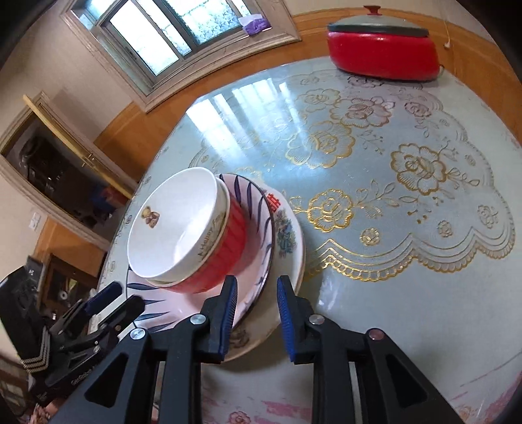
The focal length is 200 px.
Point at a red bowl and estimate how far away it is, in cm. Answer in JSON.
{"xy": [211, 274], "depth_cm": 14.3}
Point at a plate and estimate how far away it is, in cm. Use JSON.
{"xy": [165, 307], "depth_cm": 18.4}
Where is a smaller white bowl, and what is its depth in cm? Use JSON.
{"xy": [176, 227], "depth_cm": 19.1}
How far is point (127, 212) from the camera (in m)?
0.444
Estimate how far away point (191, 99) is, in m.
1.254
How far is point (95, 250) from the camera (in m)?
1.749
